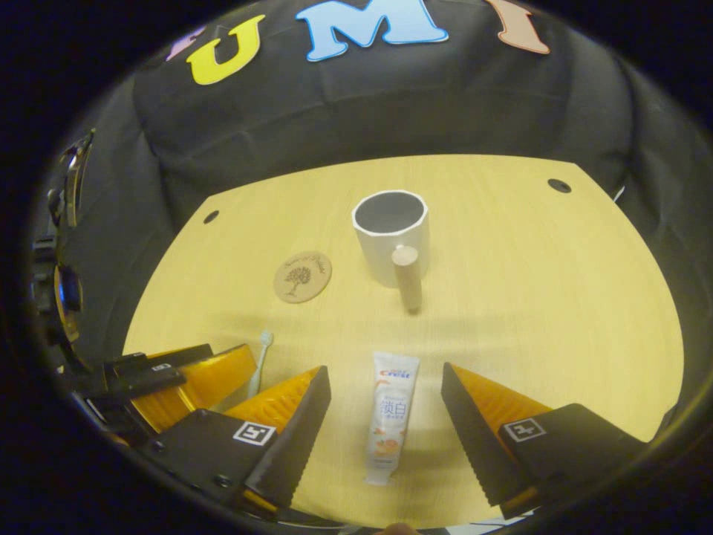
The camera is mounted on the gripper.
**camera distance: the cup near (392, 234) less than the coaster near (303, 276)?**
Yes

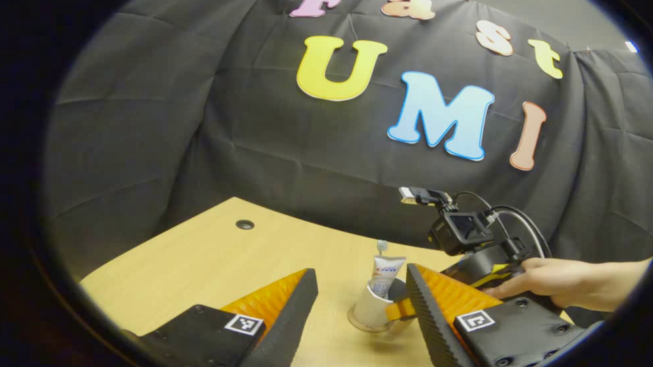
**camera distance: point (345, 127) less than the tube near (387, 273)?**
No

